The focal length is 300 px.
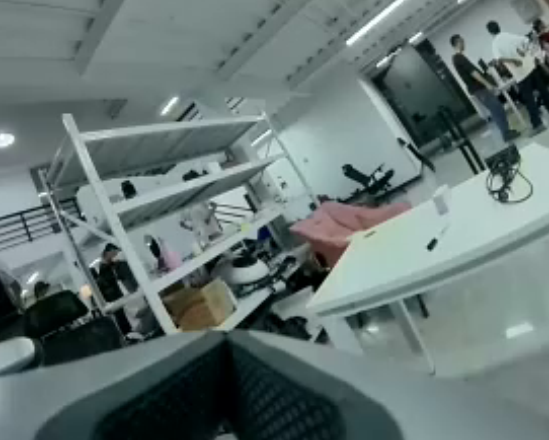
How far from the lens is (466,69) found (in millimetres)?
3888

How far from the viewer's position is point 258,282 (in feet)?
6.315

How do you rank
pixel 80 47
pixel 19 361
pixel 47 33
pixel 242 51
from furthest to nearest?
1. pixel 242 51
2. pixel 80 47
3. pixel 47 33
4. pixel 19 361

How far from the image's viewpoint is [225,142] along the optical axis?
116.34 inches

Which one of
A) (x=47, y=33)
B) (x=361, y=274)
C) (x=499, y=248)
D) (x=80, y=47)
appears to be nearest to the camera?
(x=499, y=248)

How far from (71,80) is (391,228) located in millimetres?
2398

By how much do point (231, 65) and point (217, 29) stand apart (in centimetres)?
69.4

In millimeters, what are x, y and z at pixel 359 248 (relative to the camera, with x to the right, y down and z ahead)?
(320, 109, 1161)

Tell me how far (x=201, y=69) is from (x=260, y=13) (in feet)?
3.142

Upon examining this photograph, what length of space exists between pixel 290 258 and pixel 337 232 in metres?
0.469

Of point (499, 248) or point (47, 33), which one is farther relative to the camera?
point (47, 33)

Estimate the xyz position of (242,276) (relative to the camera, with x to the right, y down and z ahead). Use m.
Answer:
(-0.199, 0.360, 1.928)

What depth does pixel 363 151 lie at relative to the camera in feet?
19.111

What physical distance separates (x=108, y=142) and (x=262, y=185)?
5.882 ft

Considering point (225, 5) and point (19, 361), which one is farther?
point (225, 5)

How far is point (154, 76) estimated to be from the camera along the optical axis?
8.756 ft

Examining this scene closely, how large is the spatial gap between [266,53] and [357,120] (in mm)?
2564

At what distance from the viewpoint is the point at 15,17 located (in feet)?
4.053

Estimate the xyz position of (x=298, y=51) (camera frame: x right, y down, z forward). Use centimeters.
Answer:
(42.5, -252.5, 425.0)

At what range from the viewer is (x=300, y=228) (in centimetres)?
218.9

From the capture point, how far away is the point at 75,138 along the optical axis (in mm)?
1271

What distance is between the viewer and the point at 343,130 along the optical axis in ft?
19.125

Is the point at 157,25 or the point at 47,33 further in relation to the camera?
the point at 157,25
